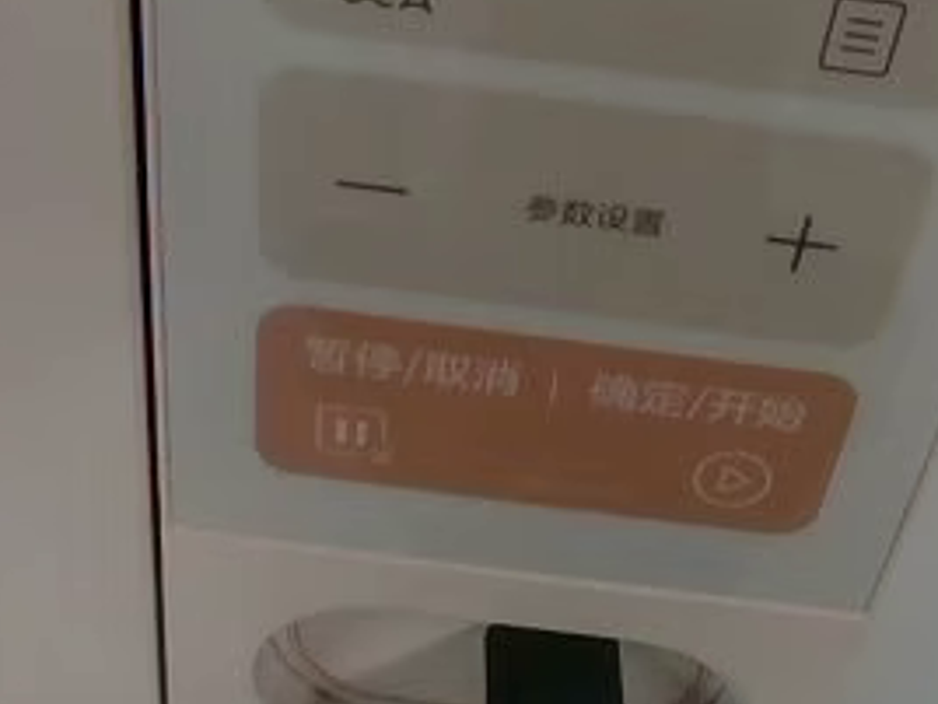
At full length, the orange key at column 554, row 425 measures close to 58 millimetres.
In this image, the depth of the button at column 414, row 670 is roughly 165 millimetres.
